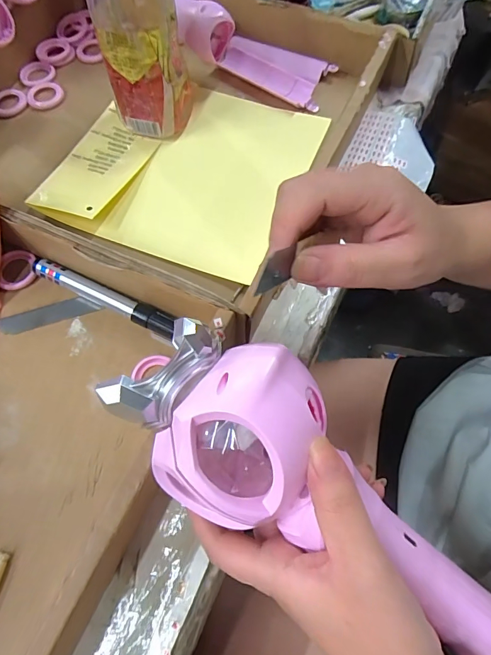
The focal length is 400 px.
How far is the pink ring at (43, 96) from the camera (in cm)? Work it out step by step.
Edges: (26, 96), (64, 95)
True size across the line of sight ~ 4.1 cm
Size in pixels = sqrt((64 - 26)**2 + (96 - 95)**2) = 38 px
Distance from the camera = focal length * true size / size in pixels = 400 * 4.1 / 38 = 43.2 cm
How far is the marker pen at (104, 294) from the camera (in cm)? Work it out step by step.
Edges: (33, 262), (174, 329)
True size across the line of sight ~ 12.6 cm
Size in pixels = sqrt((174 - 33)**2 + (329 - 262)**2) = 156 px
Distance from the camera = focal length * true size / size in pixels = 400 * 12.6 / 156 = 32.3 cm
